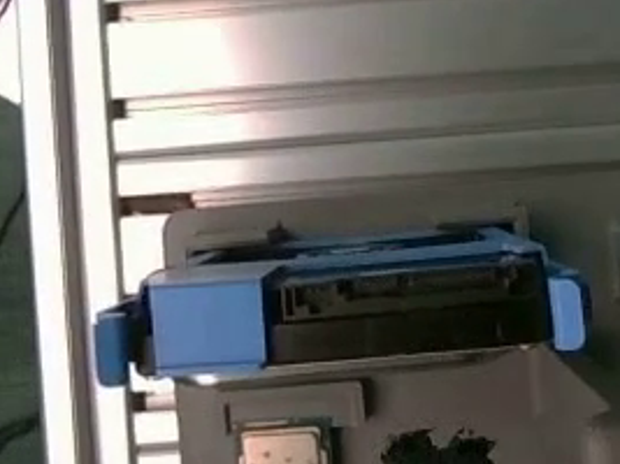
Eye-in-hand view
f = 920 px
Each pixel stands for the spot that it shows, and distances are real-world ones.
How far would I have to move to get from the spot at x=80, y=156 to the spot at x=326, y=52 in a straight line? No need to be exact.
Answer:
Approx. 11 cm.
How far would I have to move to get from the spot at x=512, y=402 to the spot at x=270, y=254 in a straight line? No need to be exact.
Answer:
Approx. 12 cm.
How far would I have to move to get from the spot at x=351, y=430 to the spot at x=22, y=288 in a straight line? No need to be exact.
Answer:
Approx. 94 cm.
Checking: how far is the spot at x=22, y=288 from my camera right now? No need to be exact.
Answer:
Approx. 123 cm.
How far back from the lens is the spot at x=351, y=430? No need to be exact.
Answer:
Approx. 37 cm.
Find the depth of the spot at x=512, y=402. No need to be exact.
Answer:
Approx. 36 cm.
The spot at x=553, y=63 — depth? No need to be exact.
Answer:
Approx. 36 cm.
